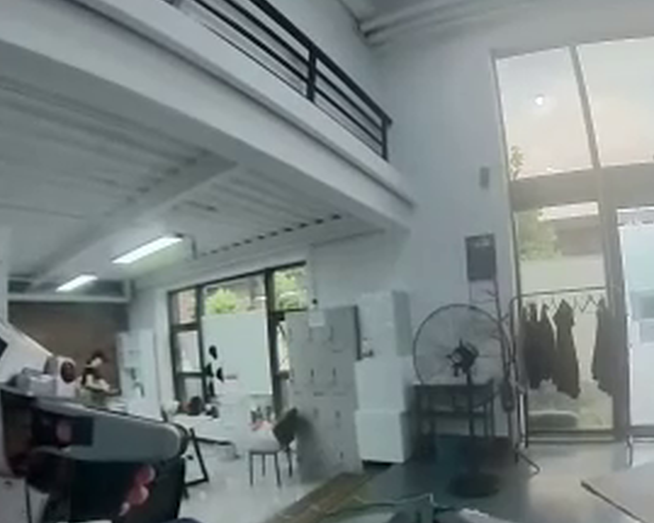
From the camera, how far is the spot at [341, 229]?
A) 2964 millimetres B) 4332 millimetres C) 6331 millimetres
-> B
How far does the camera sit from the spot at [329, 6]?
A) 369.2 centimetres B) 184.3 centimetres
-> A
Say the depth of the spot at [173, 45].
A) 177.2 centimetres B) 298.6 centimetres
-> A
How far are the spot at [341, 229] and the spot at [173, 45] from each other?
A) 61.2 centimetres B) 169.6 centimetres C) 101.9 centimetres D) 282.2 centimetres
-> D
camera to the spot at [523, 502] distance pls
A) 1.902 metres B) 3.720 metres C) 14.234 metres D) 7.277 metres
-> A
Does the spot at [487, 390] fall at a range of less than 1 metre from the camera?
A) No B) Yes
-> A
